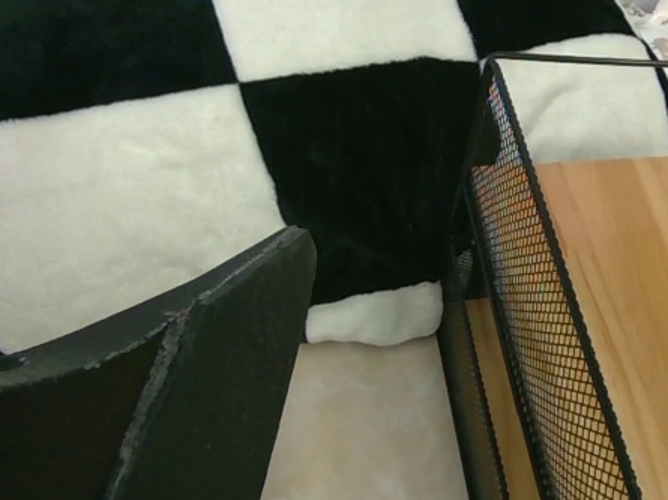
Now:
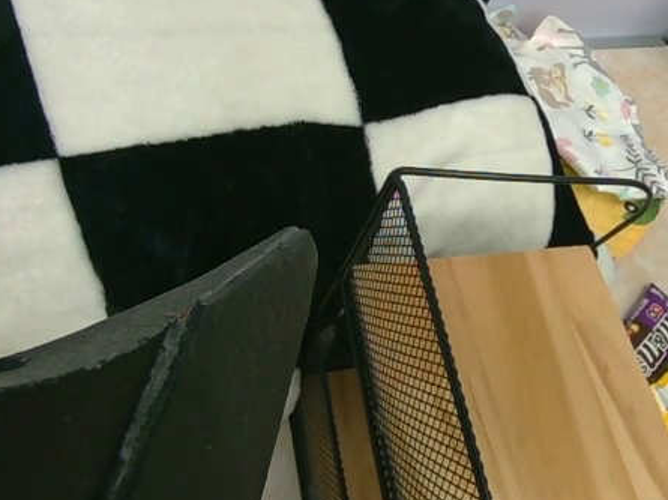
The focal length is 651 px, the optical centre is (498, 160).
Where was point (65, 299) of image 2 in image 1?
[246, 191]
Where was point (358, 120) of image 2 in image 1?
[473, 57]
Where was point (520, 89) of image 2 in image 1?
[626, 30]
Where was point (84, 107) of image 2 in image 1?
[256, 46]
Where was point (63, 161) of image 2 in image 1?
[242, 85]
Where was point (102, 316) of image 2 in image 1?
[275, 207]
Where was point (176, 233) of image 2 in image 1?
[327, 144]
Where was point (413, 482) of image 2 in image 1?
[524, 327]
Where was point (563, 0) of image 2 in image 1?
out of view
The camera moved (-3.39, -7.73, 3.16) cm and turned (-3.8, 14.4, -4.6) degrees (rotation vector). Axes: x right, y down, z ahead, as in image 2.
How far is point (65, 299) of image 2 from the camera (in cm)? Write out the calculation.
Same point in image 1: (246, 191)
Lens distortion: small
With the camera's turn undone = (246, 191) rotated by (3.8, -14.4, 4.6) degrees = (33, 118)
Disparity in y = 118 - 299 = -181 px
Pixels from centre = 118 - 160 = -42 px
Depth = (focal length · move down - pixels from centre · move ahead) / disparity = (651 · (-7.73) - (-42) · 3.16) / (-181) = (-5032.23 - (-132.72)) / (-181) = -4899.51 / (-181) = 27.1 cm
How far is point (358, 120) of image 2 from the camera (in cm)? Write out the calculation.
Same point in image 1: (473, 57)
Lens distortion: small
With the camera's turn undone = (473, 57) rotated by (3.8, -14.4, 4.6) degrees = (313, -2)
Disparity in y = -2 - 120 = -122 px
Pixels from centre = -2 - 160 = -162 px
Depth = (focal length · move down - pixels from centre · move ahead) / disparity = (651 · (-7.73) - (-162) · 3.16) / (-122) = (-5032.23 - (-511.92)) / (-122) = -4520.31 / (-122) = 37.1 cm
